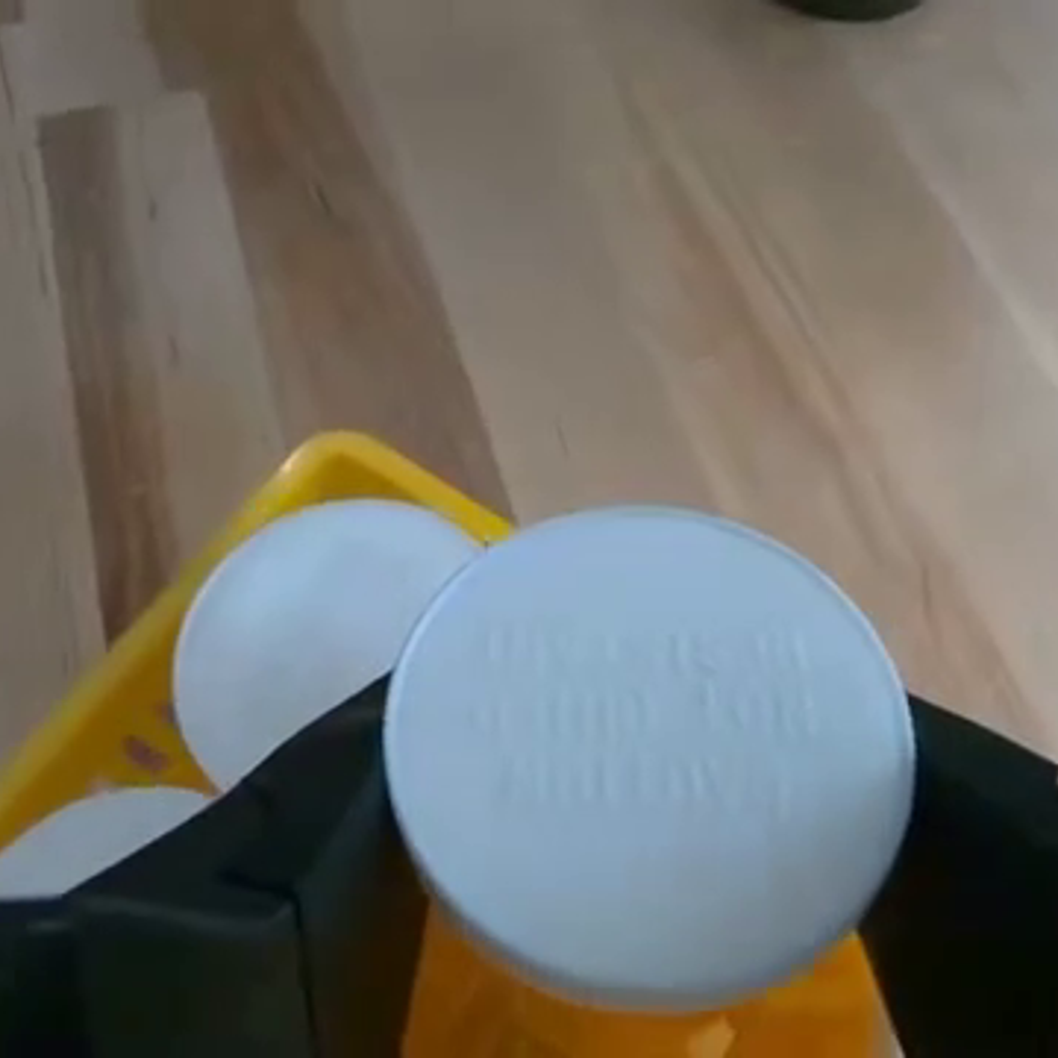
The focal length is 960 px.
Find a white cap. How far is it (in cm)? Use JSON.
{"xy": [645, 733], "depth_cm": 7.9}
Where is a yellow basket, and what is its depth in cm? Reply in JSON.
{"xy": [104, 745], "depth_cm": 13.4}
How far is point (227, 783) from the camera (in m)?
0.11
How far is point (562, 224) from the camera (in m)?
0.24
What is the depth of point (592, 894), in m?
0.07
